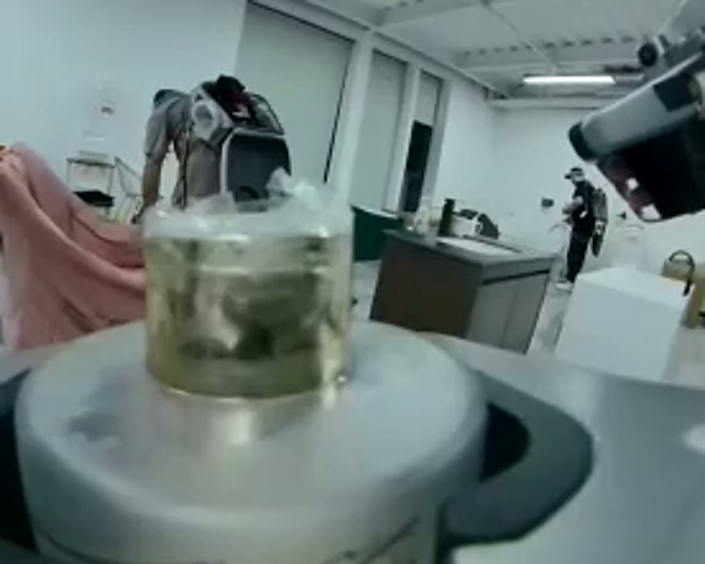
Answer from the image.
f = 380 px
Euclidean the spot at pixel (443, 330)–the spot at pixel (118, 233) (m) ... 1.30
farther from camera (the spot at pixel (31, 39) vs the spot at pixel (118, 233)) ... spot at pixel (31, 39)
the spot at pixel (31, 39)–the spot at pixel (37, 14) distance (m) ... 0.23
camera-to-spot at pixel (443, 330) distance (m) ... 1.55
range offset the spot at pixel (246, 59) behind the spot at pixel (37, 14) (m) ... 1.51
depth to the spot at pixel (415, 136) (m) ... 5.50
